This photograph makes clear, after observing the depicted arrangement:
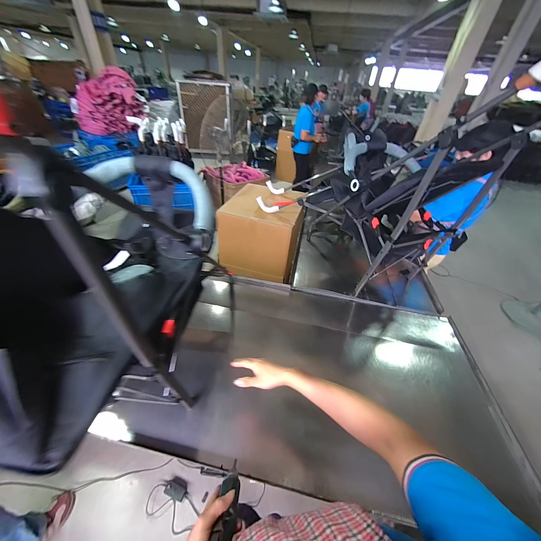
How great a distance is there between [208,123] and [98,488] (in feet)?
8.575

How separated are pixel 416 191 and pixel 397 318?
1.900 feet

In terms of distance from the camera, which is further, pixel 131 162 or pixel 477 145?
pixel 477 145

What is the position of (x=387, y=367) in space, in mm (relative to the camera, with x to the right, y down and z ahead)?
(445, 369, 871)

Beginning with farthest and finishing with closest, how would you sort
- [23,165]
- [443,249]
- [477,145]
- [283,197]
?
[283,197]
[443,249]
[477,145]
[23,165]

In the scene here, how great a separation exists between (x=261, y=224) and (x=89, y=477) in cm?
162.9

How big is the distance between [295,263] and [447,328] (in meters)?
0.778

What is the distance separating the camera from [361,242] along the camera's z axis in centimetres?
113.1

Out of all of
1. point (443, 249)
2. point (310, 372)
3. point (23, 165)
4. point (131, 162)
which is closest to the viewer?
point (23, 165)

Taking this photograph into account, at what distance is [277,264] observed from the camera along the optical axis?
1834 millimetres

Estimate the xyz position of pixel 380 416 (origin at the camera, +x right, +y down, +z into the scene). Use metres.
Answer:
(0.186, 0.247, 0.387)

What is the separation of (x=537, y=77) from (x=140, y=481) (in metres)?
1.966

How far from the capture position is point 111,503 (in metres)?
1.038

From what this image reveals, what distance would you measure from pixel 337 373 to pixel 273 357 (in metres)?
0.275

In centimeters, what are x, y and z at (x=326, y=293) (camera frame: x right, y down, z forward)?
(28.1, 11.7, 114.9)

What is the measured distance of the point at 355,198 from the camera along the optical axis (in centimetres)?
105.3

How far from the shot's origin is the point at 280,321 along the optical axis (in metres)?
1.024

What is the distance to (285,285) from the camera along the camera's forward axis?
1187 mm

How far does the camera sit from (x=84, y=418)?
0.349m

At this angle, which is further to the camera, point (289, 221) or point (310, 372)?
point (289, 221)

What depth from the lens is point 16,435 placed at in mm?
311

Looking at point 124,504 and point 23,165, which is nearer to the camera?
point 23,165

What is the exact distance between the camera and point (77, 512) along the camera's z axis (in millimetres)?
1001
